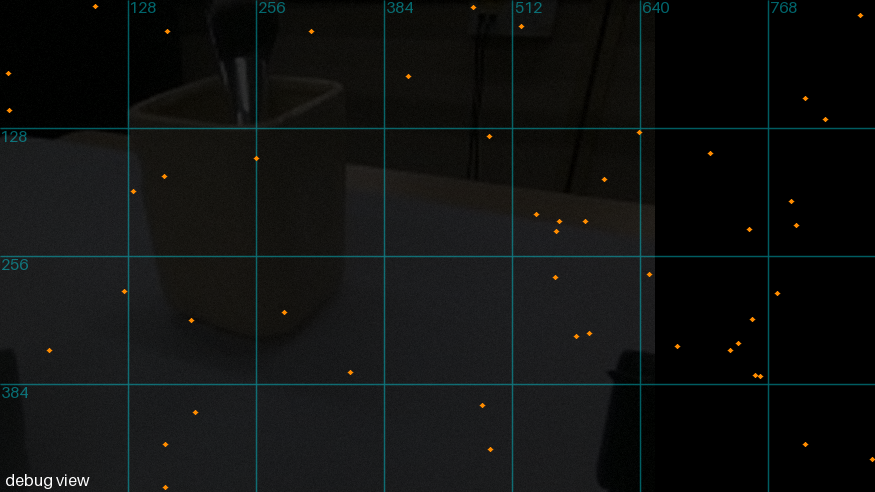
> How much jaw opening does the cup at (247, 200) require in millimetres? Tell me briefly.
96 mm, roughly.
